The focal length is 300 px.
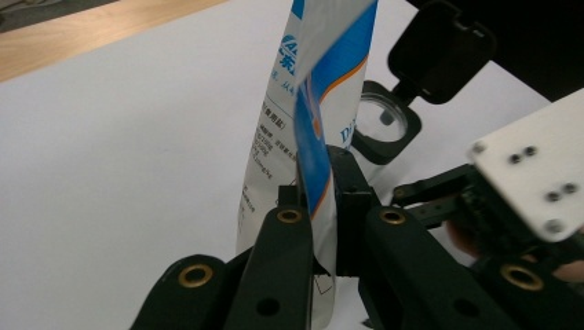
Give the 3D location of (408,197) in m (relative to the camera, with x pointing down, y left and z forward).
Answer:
(0.025, -0.090, 0.232)

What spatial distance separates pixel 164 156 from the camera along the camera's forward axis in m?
0.295

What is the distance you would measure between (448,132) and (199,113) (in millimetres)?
324

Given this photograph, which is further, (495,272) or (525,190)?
(525,190)

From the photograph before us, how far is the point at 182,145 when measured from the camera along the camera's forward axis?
30.6 cm

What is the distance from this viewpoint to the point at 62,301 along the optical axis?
219mm

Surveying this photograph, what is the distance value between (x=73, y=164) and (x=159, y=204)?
0.087 meters

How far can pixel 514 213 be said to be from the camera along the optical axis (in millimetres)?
151

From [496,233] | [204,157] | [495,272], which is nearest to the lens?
[495,272]

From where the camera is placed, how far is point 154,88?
33.3 centimetres

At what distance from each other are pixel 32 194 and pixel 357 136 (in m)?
0.280

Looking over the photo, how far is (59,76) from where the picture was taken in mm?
313

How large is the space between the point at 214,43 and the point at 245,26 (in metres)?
0.059

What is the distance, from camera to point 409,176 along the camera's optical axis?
0.352 meters

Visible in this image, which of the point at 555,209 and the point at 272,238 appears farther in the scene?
the point at 555,209

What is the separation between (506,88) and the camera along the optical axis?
48.6 centimetres

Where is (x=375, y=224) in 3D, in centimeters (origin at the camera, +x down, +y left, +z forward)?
(1.4, -2.0, 7.0)

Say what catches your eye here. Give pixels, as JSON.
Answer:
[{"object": "pouch", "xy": [313, 103]}]
